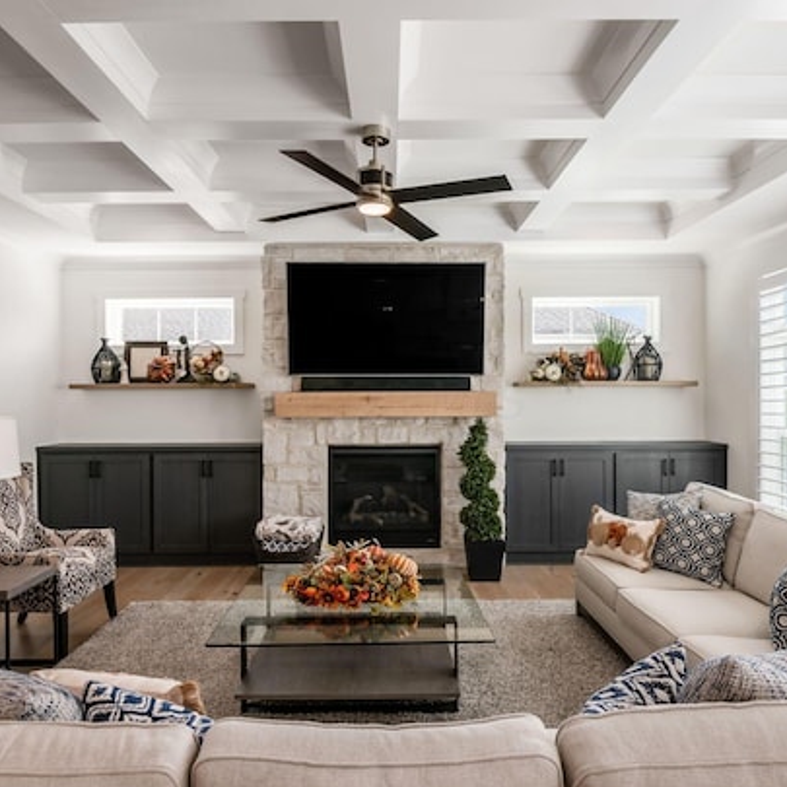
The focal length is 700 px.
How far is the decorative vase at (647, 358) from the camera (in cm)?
590.6
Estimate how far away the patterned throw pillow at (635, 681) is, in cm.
150.2
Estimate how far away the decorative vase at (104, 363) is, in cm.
584.8
